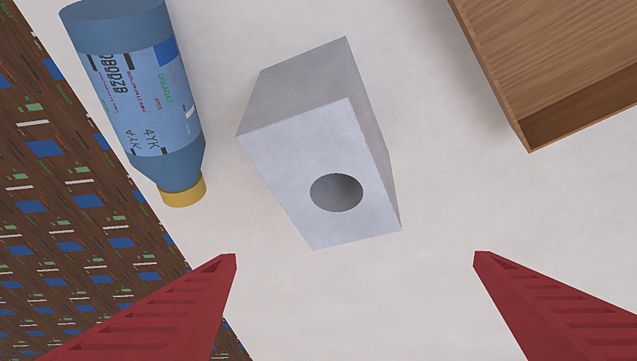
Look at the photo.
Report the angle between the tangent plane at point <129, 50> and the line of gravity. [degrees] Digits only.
59

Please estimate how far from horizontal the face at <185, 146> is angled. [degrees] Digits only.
54

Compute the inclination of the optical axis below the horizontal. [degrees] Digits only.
49

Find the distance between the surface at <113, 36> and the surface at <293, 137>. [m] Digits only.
0.09

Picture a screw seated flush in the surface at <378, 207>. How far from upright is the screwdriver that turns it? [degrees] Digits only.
0

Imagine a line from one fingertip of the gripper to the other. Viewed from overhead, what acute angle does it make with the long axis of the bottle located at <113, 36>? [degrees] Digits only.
89

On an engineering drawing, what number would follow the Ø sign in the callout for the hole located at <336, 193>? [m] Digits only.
0.03

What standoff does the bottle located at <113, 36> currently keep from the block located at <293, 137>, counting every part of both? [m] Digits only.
0.04

